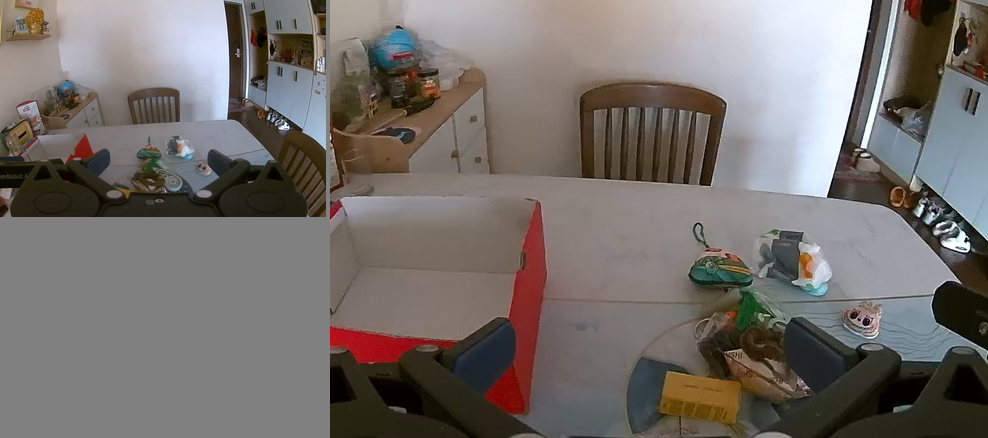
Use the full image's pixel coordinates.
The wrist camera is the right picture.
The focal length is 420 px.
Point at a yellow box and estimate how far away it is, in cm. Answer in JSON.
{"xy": [700, 398], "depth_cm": 33.8}
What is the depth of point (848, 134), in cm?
301.6
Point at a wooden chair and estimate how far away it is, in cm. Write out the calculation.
Pixel: (653, 134)
Opposite edges: (580, 127), (720, 136)
Span in pixels = √((720 - 580)² + (136 - 127)²) = 140 px
Physical span ≈ 42.7 cm
Distance = focal length × physical span / span in pixels = 420 × 42.7 / 140 = 128.1 cm
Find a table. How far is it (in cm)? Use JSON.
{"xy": [610, 234], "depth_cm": 59.0}
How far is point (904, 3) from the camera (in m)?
2.304
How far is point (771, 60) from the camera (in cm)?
124.9
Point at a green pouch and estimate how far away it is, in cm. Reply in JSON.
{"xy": [720, 271], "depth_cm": 48.7}
